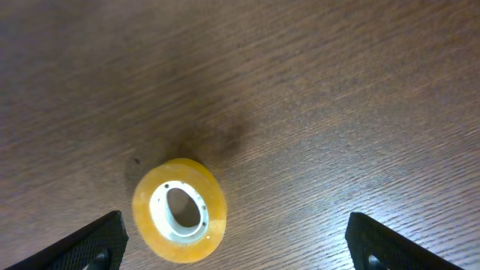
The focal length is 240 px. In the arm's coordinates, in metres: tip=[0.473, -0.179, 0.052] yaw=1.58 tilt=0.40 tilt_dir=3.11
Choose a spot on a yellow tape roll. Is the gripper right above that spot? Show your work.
Yellow tape roll: at (182, 244)
Going straight down, the gripper lands at: (236, 185)
Error right in the image: about -0.031 m
Error up in the image: about -0.031 m
Image right, in the arm's axes = (cos(yaw), sin(yaw)) = (cos(1.58), sin(1.58)) = (-0.009, 1.000)
Image up, in the arm's axes = (-sin(yaw), cos(yaw)) = (-1.000, -0.009)
Move = error right * image right + error up * image up = -0.031 * (-0.009, 1.000) + (-0.031) * (-1.000, -0.009) = (0.031, -0.031) m
New position = tip + move = (0.473, -0.179) + (0.031, -0.031) = (0.504, -0.210) m
Distance to move = sqrt(0.031^2 + (-0.031)^2) = 0.044 m
Lined up (within 0.02 m)? 0.044 >= 0.02, so no
